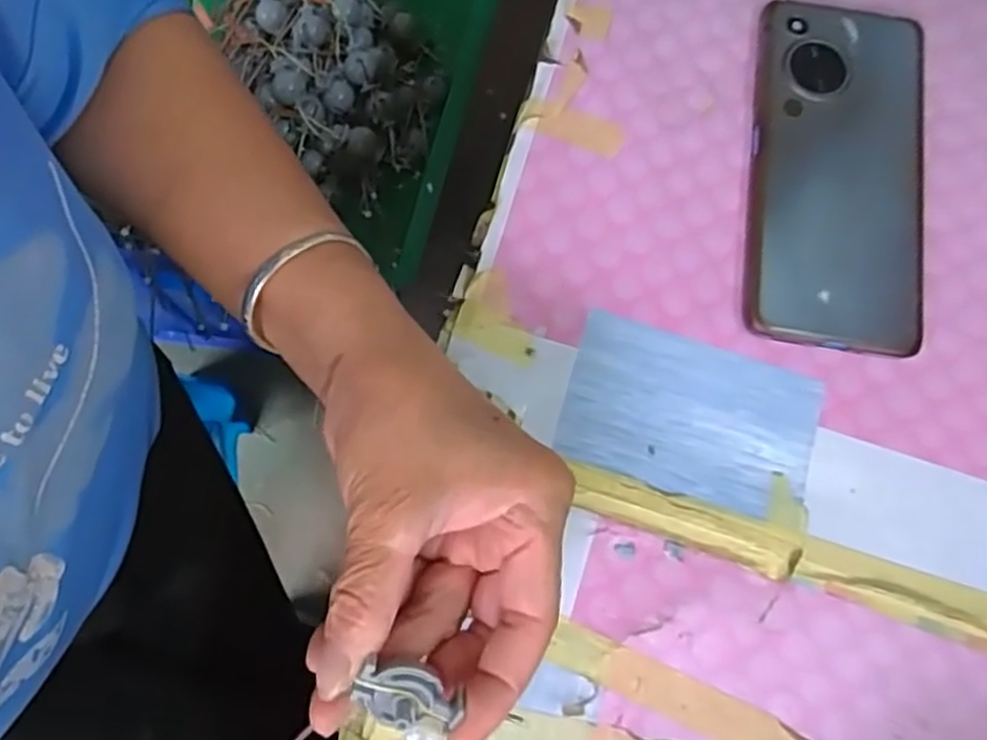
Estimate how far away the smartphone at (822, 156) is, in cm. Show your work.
Edges: (829, 4), (829, 349)
Physical size across the line of sight ≈ 15.9 cm
Apparent size = 349 - 4 = 345 px
Focal length ≈ 760 px
Depth = focal length · physical size / apparent size = 760 · 15.9 / 345 = 35.0 cm
